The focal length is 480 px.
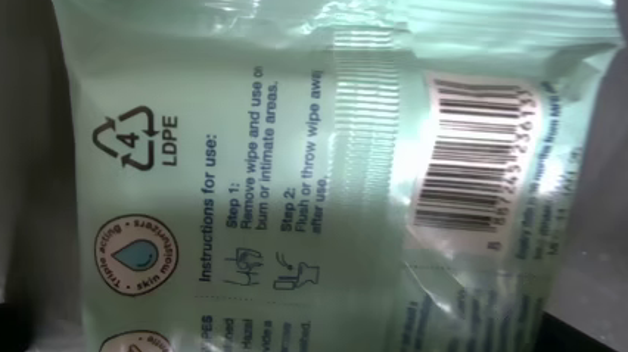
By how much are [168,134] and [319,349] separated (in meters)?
0.042

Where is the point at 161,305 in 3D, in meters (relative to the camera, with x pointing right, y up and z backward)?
(-0.024, -0.021, -0.074)

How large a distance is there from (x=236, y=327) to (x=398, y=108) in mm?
43

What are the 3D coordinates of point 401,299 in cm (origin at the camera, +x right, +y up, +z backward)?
(1.3, -1.9, -7.8)

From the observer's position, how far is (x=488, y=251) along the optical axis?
0.260 feet

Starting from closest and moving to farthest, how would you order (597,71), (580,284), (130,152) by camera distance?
(130,152), (597,71), (580,284)

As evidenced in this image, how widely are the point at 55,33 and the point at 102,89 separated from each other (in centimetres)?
2.1

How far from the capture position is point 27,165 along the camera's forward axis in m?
0.082

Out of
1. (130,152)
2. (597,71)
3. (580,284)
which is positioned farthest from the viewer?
(580,284)

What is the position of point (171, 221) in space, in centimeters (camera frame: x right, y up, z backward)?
(-2.1, -0.7, -7.0)

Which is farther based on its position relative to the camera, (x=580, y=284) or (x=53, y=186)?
(x=580, y=284)

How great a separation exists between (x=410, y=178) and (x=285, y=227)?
0.80 inches

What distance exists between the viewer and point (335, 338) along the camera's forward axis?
79 mm

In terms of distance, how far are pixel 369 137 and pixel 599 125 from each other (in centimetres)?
5.2

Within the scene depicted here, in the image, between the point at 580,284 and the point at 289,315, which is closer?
the point at 289,315

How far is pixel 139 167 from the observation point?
6.8 cm

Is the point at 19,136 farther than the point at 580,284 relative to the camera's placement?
No

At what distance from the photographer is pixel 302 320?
7.8 centimetres

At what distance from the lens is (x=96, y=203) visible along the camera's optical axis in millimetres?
68

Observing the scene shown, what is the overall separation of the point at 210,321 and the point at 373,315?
26 millimetres

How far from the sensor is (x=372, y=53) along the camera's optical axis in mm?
76

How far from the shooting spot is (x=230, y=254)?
73 mm

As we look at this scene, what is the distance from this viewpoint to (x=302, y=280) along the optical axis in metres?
0.076
